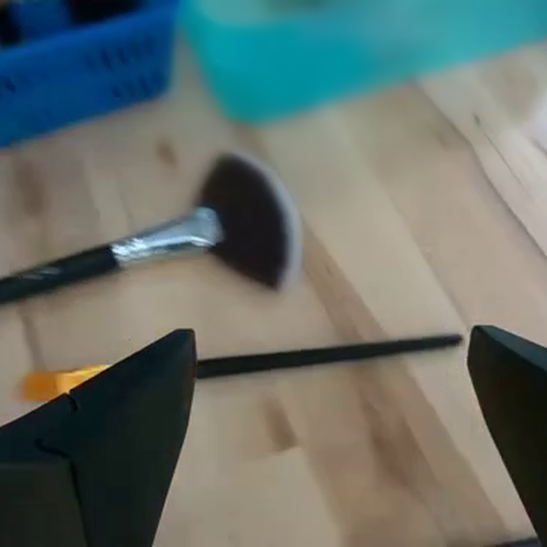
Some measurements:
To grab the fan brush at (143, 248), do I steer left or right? left
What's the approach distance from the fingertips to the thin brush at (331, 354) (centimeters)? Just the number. 8.7
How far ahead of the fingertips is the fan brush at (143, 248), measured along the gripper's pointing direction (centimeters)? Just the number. 11.3
